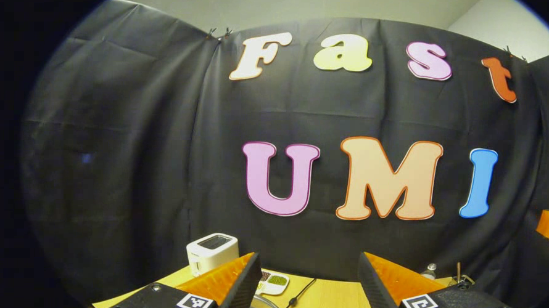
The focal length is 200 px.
For this image, determine the depth of the white toaster at pixel [212, 252].
A: 0.26m B: 0.13m C: 0.55m
C
How much distance lies between the white toaster at pixel [212, 252] and the point at [214, 209], point to point?
A: 0.43m B: 0.25m
B
How long would a straight line from the point at [155, 100] to the point at [258, 86] be?
A: 0.45m B: 0.32m
A
Let me know the depth of the point at [325, 225].
A: 0.99m B: 0.60m
B
